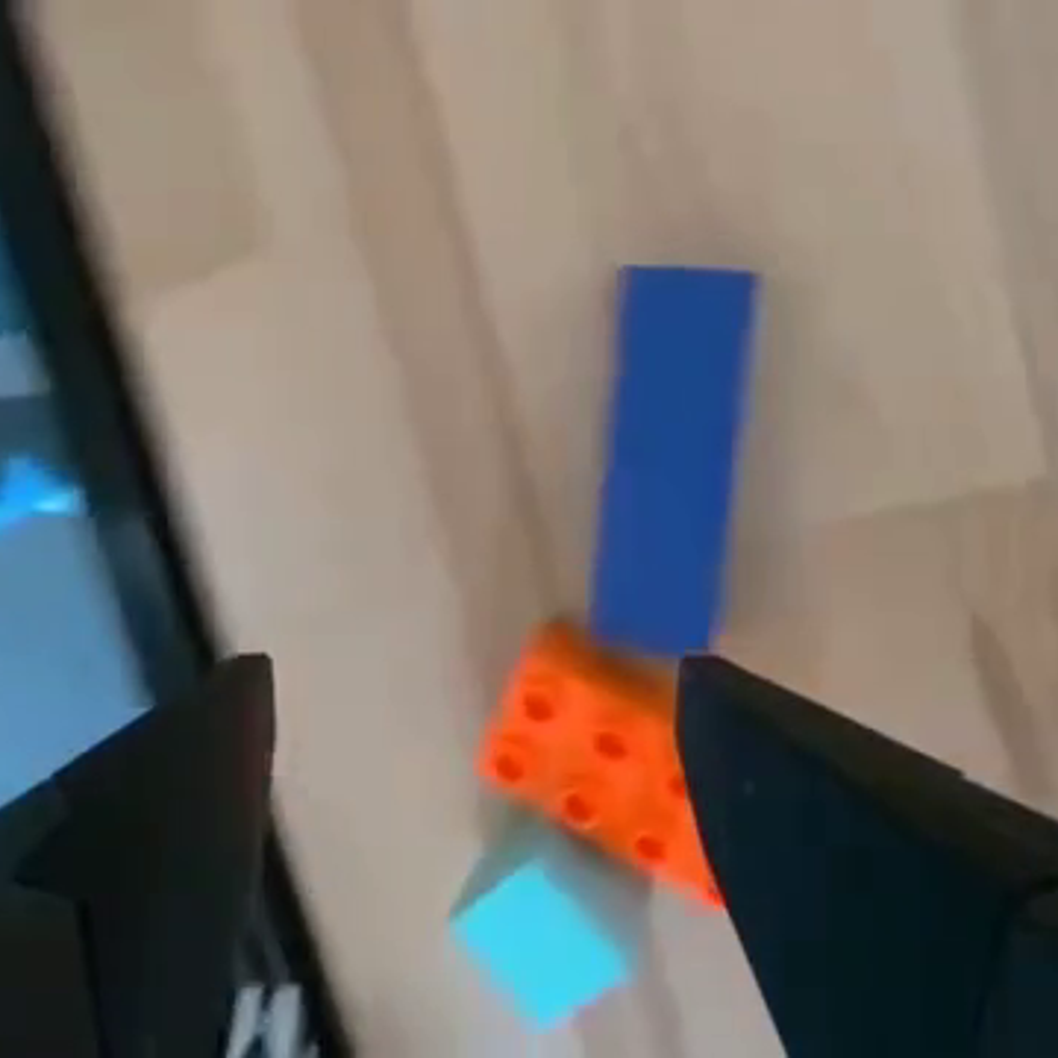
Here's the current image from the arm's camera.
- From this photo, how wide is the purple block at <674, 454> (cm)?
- In reality, the purple block at <674, 454> is 2.4cm wide.
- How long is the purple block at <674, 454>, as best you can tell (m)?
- End to end, the purple block at <674, 454> spans about 0.072m.
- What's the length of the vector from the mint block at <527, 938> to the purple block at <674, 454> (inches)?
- The mint block at <527, 938> and the purple block at <674, 454> sit about 3.9in from each other.
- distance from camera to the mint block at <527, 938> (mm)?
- The mint block at <527, 938> sits 189mm from the camera.
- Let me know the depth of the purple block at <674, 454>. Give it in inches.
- The distance between the lens and the purple block at <674, 454> is 6.9in.
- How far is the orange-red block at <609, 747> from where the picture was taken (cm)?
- From where the picture was taken, the orange-red block at <609, 747> is about 18.2cm away.
